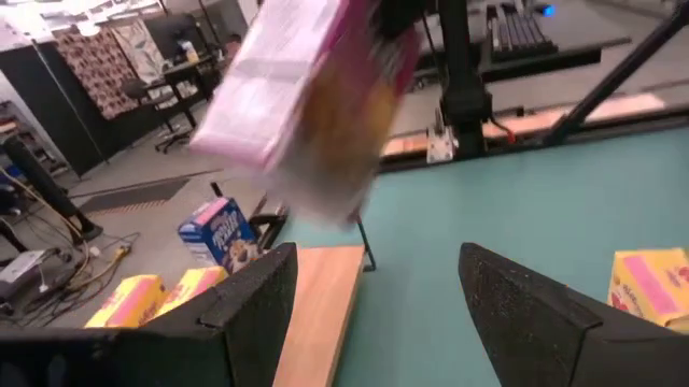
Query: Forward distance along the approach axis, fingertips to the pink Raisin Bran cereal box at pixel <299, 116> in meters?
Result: About 0.066 m.
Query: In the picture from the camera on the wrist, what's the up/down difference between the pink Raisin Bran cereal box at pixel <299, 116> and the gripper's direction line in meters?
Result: Up by 0.035 m.
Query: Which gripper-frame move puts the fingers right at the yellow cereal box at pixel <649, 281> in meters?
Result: Right by 0.200 m, down by 0.082 m, forward by 0.110 m.
